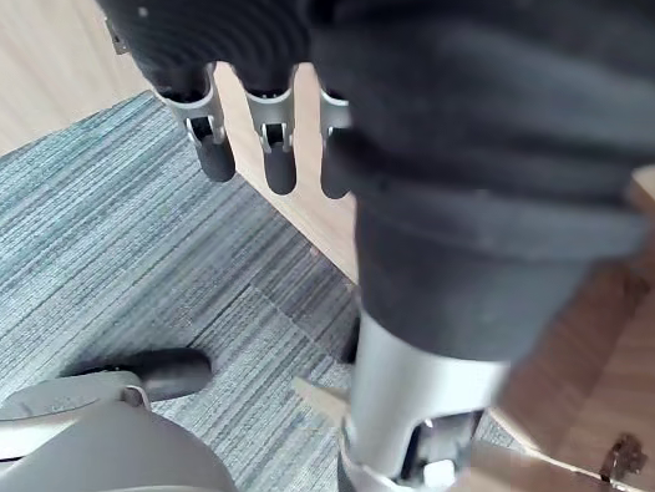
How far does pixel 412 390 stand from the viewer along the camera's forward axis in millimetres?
78

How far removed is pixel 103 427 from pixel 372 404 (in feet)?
0.719

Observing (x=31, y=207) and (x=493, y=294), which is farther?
(x=31, y=207)

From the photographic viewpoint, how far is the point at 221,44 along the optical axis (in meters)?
0.077

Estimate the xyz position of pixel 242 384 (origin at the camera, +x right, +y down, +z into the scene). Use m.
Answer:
(-0.127, 0.206, 0.551)

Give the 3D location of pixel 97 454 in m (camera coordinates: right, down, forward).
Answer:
(-0.125, 0.113, 0.200)

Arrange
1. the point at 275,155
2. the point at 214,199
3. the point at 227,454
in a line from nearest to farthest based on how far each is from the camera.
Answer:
1. the point at 275,155
2. the point at 227,454
3. the point at 214,199

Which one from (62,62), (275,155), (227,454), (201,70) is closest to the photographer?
(201,70)

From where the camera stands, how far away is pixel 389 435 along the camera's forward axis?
0.279 ft

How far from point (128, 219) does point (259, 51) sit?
22.18 inches

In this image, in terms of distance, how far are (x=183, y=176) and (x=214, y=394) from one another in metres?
0.338

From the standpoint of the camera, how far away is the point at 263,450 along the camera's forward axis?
0.537 meters

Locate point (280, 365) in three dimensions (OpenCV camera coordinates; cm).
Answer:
(-7.2, 18.4, 57.1)

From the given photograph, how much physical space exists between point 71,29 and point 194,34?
1.477 ft

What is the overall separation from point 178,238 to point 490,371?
1.863ft

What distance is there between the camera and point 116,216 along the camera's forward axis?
56.1 centimetres

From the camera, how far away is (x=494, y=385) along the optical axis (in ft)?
0.251

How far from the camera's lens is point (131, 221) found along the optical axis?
56.5 centimetres

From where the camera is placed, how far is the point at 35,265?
1.707ft

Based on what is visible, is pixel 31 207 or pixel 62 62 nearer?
pixel 62 62

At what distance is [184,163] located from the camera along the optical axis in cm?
60.4

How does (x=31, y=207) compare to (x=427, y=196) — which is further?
(x=31, y=207)

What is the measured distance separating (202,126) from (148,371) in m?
0.470
